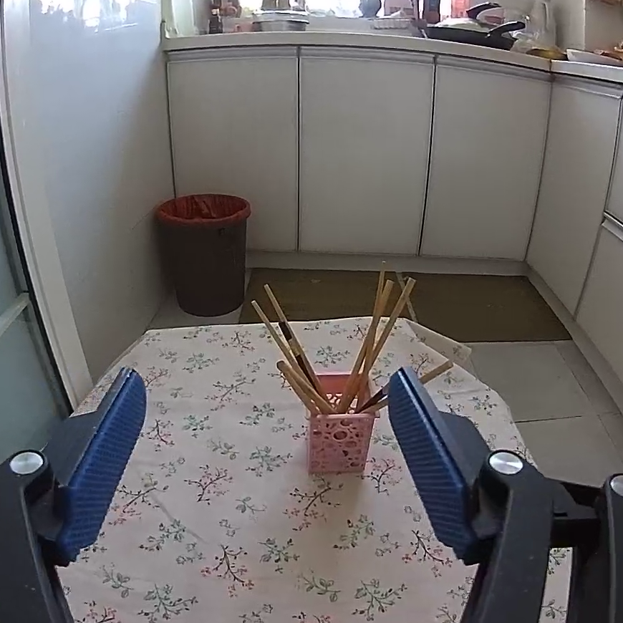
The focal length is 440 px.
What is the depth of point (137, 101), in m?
1.053
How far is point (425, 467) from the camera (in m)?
0.086
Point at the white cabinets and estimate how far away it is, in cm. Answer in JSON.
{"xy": [363, 156], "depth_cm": 128.4}
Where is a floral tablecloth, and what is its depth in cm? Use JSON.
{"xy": [241, 578], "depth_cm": 35.2}
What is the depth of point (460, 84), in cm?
114.3
